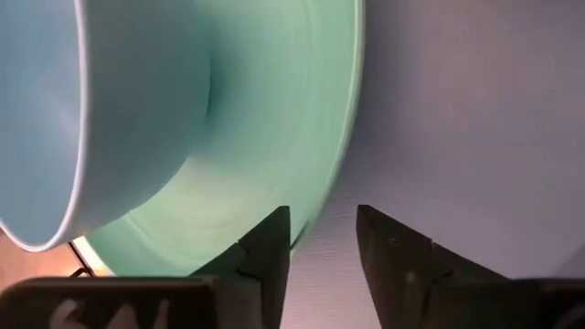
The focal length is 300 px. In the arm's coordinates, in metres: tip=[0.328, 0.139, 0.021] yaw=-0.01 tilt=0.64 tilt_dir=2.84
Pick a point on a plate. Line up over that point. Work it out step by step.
Plate: pixel (262, 163)
Where the gripper would land: (350, 200)
Gap right in the image ≈ -0.049 m
Gap up in the image ≈ 0.012 m
Image right, in the arm's axes = (cos(yaw), sin(yaw)) = (cos(-0.01), sin(-0.01)) = (1.000, -0.010)
Image up, in the arm's axes = (-sin(yaw), cos(yaw)) = (0.010, 1.000)
Move = gap right · image right + gap up · image up = -0.049 · (1.000, -0.010) + 0.012 · (0.010, 1.000) = (-0.049, 0.012) m
Target = tip + move = (0.328, 0.139) + (-0.049, 0.012) = (0.279, 0.151) m
Length of the move = √((-0.049)² + 0.012²) = 0.050 m
Lined up already (within 0.02 m)? 0.050 ≥ 0.02, so no
